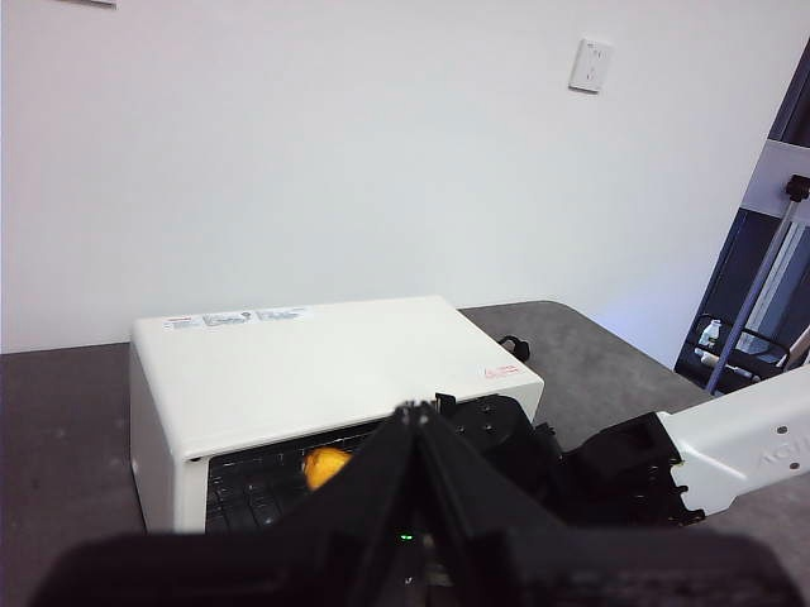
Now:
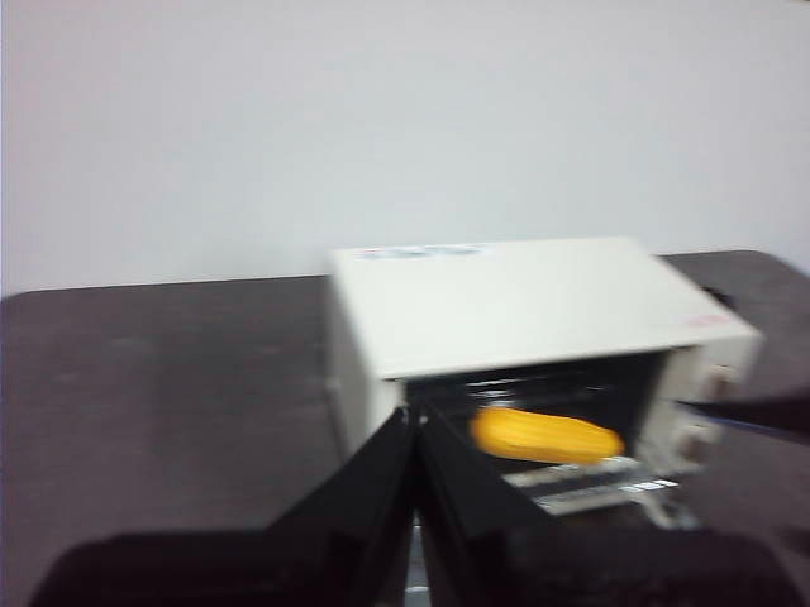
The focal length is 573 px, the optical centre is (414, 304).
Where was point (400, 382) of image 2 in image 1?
[206, 461]
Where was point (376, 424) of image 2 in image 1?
[180, 508]
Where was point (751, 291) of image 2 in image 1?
[547, 337]
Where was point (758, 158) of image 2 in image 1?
[545, 222]
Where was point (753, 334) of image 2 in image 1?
[540, 381]
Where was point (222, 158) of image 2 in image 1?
[4, 218]
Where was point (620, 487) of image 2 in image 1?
hidden
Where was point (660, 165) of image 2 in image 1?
[465, 227]
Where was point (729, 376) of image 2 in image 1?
hidden
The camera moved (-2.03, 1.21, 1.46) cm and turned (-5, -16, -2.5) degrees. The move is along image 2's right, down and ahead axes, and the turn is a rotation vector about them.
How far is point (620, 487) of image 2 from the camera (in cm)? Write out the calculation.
In image 1: hidden, so can't triangulate
Depth by eye ≈ 57.3 cm
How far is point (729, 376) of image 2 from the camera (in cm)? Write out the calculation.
In image 1: hidden, so can't triangulate
Depth by eye ≈ 51.9 cm
